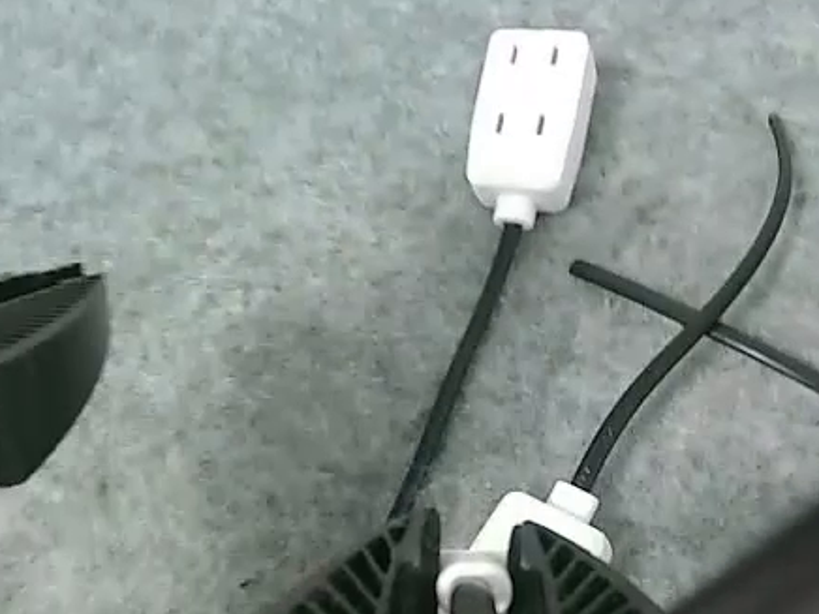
What does the white plug located at (534, 106) measure across?

0.031m

The white plug located at (534, 106), length end to end?
Options: 0.051m | 0.030m | 0.089m

0.051m

